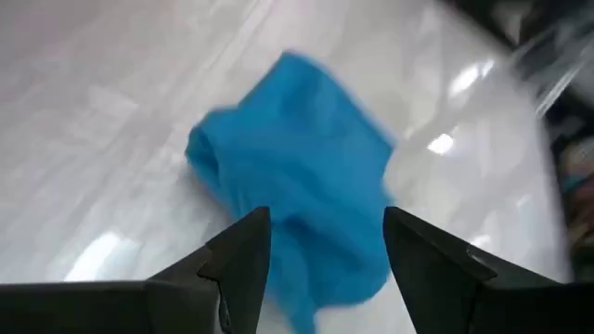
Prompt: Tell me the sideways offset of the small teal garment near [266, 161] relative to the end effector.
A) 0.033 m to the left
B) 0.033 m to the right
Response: A

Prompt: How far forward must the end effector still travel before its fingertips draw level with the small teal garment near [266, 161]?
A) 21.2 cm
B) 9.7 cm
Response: B

